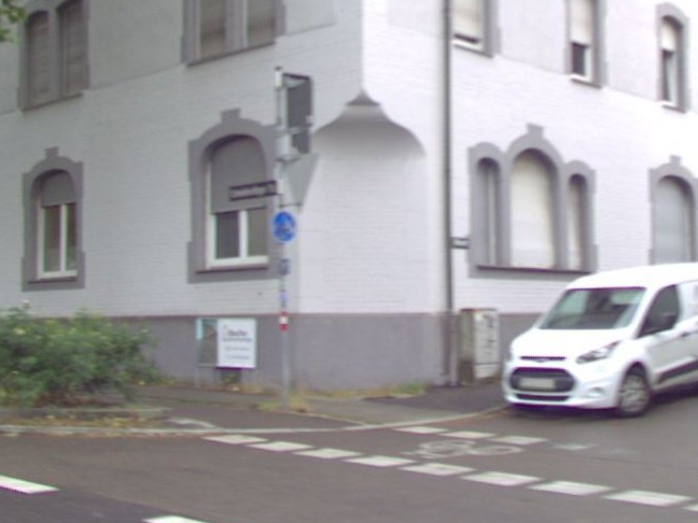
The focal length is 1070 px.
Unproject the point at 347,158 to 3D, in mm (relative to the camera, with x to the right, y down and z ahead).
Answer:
(1, -1539, 16551)

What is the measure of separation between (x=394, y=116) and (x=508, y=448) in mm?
5202

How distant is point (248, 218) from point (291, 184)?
525 cm

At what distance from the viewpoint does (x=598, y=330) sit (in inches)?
534

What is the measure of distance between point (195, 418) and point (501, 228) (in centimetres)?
686

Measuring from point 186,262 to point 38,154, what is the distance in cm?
536

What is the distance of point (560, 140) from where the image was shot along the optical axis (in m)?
19.3

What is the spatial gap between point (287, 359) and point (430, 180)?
13.7 feet

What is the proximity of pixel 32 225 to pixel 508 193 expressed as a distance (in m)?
10.1

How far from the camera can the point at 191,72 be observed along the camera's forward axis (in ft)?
60.9

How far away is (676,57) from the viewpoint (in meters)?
22.9

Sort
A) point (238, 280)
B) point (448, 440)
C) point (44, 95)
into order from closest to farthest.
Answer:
point (448, 440) < point (238, 280) < point (44, 95)

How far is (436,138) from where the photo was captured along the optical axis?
55.0ft

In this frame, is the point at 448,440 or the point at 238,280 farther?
the point at 238,280

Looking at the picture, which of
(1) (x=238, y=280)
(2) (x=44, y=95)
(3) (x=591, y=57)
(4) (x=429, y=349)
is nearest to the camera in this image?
(4) (x=429, y=349)

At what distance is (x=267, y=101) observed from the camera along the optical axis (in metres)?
17.1

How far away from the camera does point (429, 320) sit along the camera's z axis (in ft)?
53.6

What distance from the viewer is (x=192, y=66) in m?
18.6

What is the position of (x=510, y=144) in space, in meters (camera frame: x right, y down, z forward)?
(2.74, -1.93, 18.09)

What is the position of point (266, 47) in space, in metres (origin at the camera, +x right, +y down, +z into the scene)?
(-1.28, -3.29, 17.16)

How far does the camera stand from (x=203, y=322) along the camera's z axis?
58.6 feet
